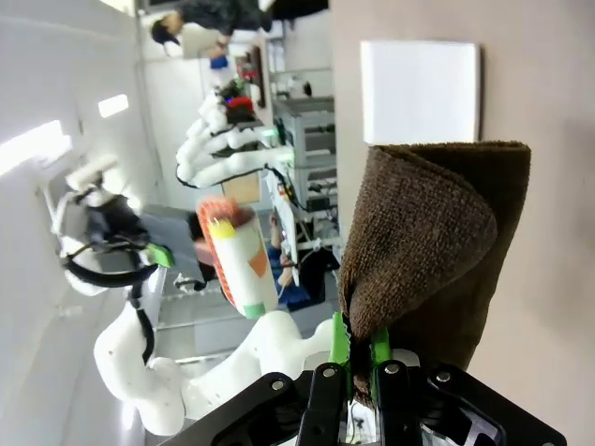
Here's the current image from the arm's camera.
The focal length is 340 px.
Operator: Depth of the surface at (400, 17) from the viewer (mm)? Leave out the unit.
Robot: 378
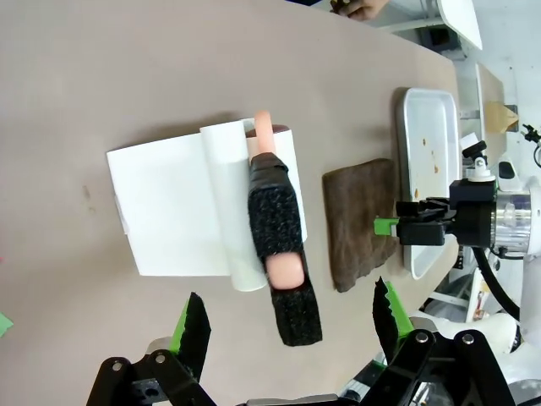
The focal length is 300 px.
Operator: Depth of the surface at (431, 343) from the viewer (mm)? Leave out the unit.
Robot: 88
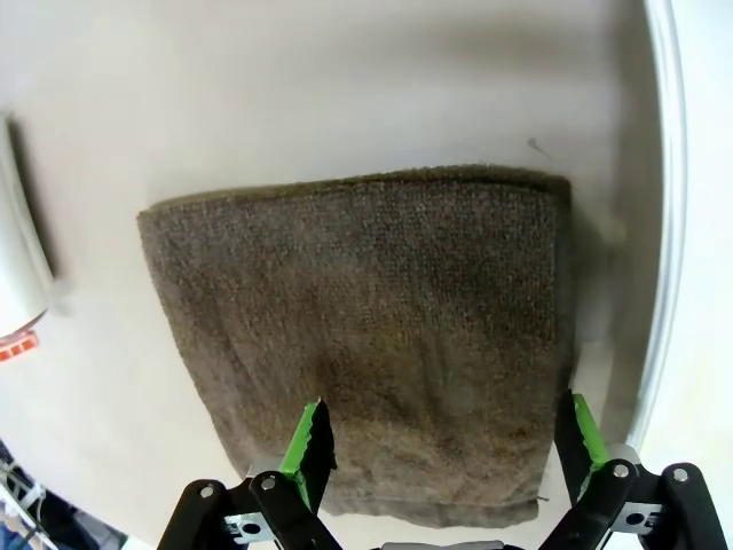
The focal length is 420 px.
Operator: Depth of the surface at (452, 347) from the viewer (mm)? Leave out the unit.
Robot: 137
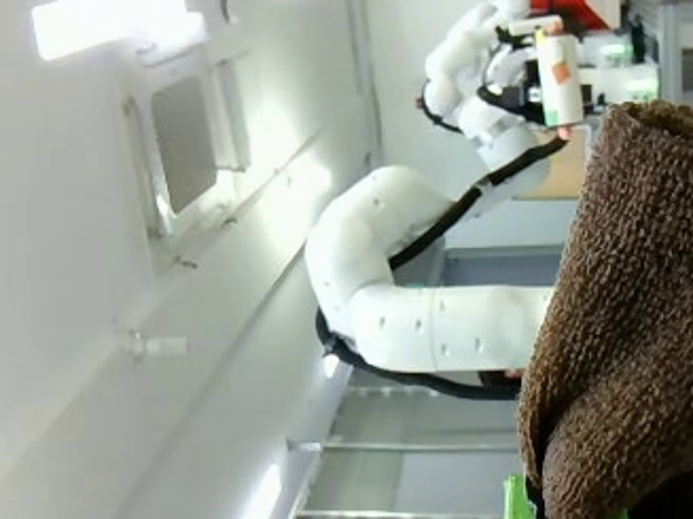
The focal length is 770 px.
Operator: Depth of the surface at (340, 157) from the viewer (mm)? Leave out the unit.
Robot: 5359
